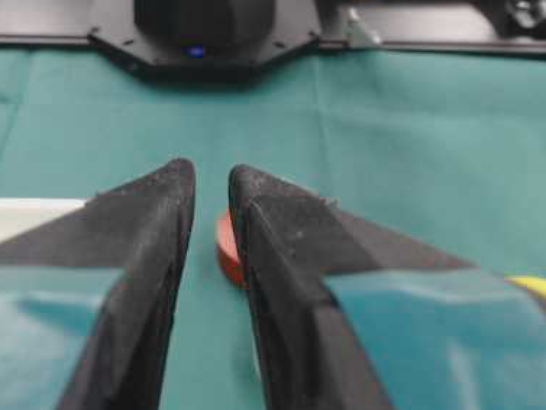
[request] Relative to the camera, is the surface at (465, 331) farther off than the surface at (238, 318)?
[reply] no
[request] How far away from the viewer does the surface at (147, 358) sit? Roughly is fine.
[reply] It's 13 cm away.
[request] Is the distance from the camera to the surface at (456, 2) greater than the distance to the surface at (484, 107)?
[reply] yes
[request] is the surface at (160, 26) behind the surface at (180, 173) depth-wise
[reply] yes
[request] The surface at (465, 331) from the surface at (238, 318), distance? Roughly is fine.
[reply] I get 46 cm.
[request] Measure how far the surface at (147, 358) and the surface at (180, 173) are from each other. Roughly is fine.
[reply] I get 3 cm.
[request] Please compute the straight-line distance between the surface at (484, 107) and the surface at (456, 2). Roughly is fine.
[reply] Somewhere around 20 cm.
